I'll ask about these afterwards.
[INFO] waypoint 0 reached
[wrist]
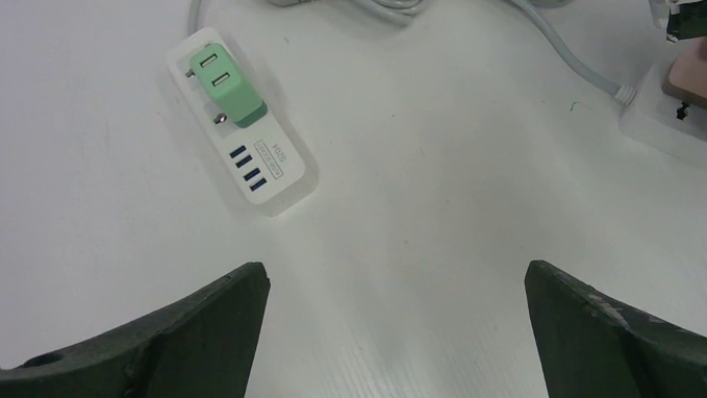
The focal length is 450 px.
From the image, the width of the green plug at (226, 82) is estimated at 25 millimetres.
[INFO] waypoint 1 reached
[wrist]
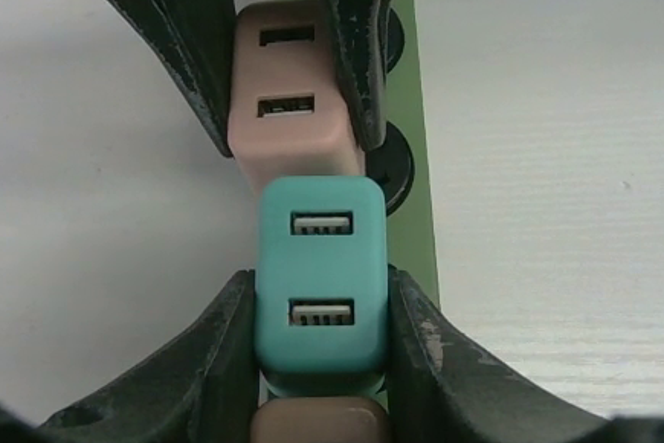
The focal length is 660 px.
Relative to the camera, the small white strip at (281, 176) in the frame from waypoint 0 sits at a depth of 321 millimetres.
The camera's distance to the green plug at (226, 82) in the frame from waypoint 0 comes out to 293 millimetres.
